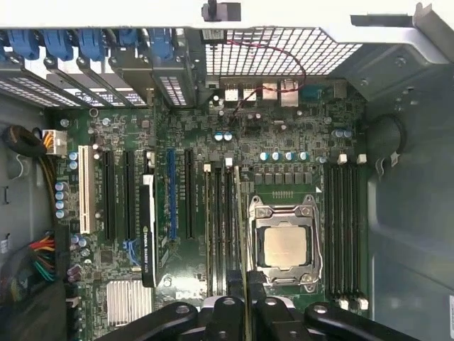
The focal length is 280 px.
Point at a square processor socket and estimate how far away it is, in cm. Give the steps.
Position in the image: (284, 231)
Edges: (285, 205), (285, 284)
Apparent size = 284 − 205 = 79 px
True size ≈ 8.2 cm
Distance = focal length × true size / apparent size = 280 × 8.2 / 79 = 29.1 cm
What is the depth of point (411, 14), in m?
0.160
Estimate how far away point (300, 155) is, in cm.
28.7
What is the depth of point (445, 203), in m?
0.200
